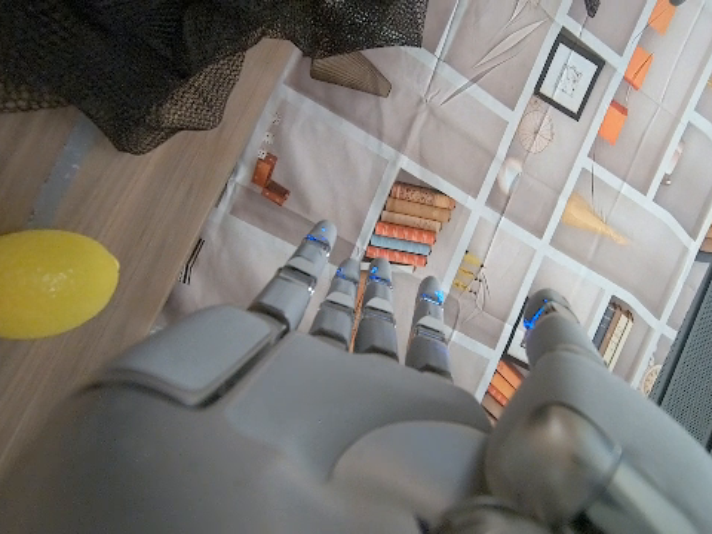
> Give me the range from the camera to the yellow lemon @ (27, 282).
20.6 centimeters
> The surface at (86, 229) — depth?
29.2 centimeters
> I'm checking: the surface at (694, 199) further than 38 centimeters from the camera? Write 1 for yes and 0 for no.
1
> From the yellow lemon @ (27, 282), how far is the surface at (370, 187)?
39.8 centimeters
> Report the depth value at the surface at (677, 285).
57.3 centimeters
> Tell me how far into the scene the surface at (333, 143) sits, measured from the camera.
51.7 centimeters
